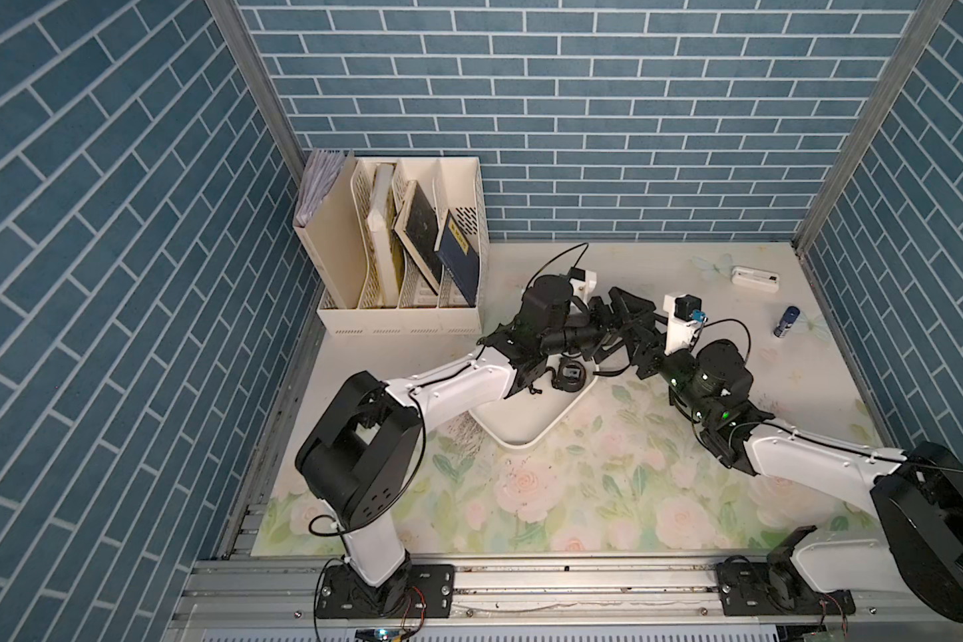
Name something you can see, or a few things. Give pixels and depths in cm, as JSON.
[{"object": "blue cover book", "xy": [460, 261], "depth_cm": 105.1}, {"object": "small blue bottle", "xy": [792, 313], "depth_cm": 99.2}, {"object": "white rectangular box", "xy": [769, 281], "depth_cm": 113.9}, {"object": "aluminium mounting rail", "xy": [512, 621], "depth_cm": 73.1}, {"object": "white and yellow book", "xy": [381, 220], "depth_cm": 89.6}, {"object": "round black tape measure", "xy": [569, 375], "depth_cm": 95.8}]
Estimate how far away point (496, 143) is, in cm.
105.5
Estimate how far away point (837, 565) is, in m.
0.577
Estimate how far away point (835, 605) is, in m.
0.724
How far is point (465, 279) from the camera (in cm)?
105.6
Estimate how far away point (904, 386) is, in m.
0.926
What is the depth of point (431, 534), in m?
0.809
